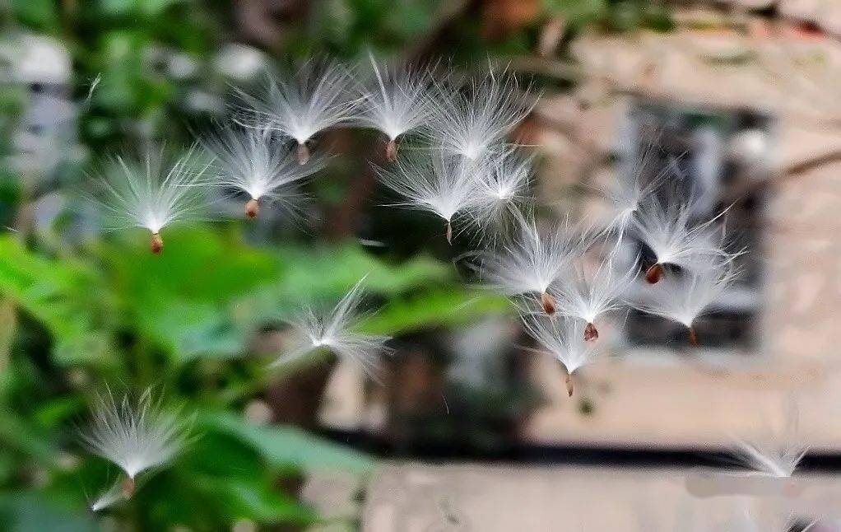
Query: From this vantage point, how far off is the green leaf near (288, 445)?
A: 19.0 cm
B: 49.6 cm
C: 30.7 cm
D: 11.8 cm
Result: B: 49.6 cm
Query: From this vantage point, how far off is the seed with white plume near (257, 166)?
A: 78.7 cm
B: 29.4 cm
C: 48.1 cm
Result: C: 48.1 cm
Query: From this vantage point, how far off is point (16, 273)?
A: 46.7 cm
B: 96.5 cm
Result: A: 46.7 cm
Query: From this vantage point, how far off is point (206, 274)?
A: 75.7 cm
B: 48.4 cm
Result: B: 48.4 cm
